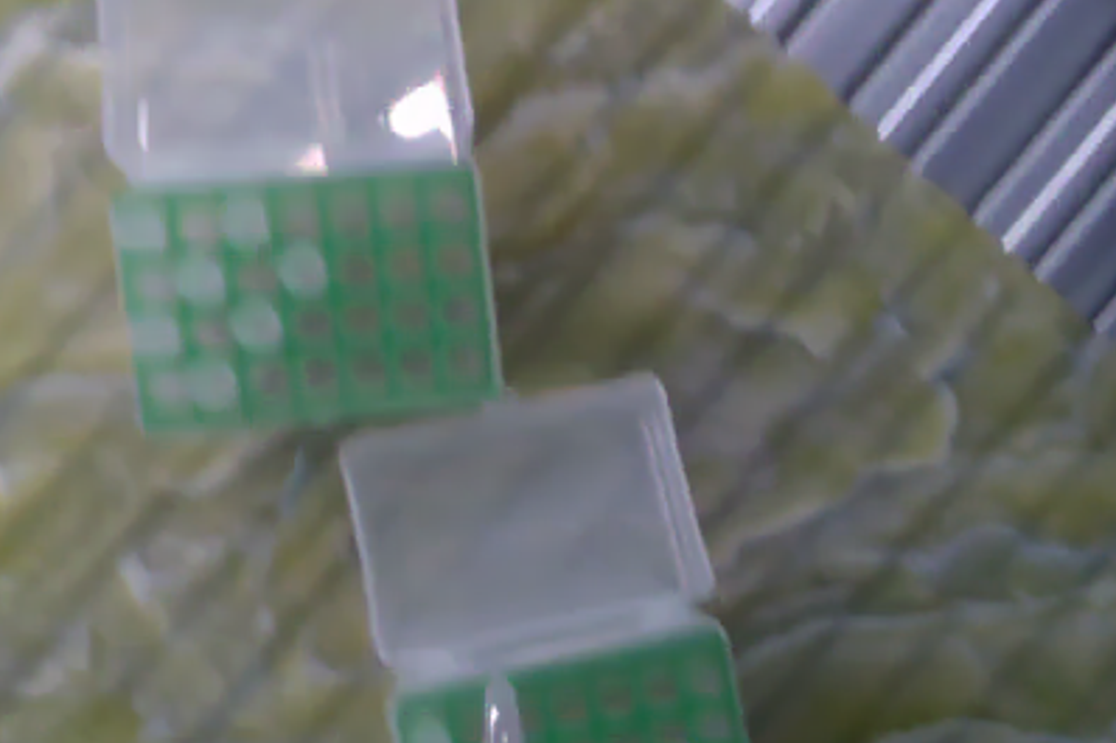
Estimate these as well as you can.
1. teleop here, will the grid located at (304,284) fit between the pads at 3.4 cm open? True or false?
false
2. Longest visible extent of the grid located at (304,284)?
approximately 12.0 cm
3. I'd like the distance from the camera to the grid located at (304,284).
approximately 42.4 cm
